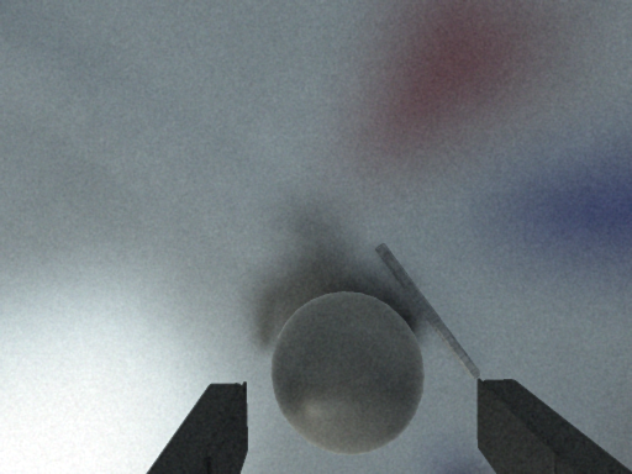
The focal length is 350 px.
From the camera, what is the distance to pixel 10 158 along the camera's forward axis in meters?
0.156

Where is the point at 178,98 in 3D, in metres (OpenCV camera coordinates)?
(-0.062, -0.062, 0.156)

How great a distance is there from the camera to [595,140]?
158mm

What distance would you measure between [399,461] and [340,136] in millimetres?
153

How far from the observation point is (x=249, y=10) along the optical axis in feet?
0.507

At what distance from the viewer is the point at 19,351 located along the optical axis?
159mm

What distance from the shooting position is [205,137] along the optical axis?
156 millimetres

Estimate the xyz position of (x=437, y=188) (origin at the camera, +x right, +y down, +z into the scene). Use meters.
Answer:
(0.055, -0.022, 0.158)

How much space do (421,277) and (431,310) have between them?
1.5cm

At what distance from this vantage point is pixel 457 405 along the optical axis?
6.39 inches

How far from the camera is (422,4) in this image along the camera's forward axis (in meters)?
0.155

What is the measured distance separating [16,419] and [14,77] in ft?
0.509

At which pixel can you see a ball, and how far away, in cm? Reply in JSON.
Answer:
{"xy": [347, 373], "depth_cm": 10.5}

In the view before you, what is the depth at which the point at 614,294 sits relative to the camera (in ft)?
0.529

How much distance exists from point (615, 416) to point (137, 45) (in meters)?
0.278
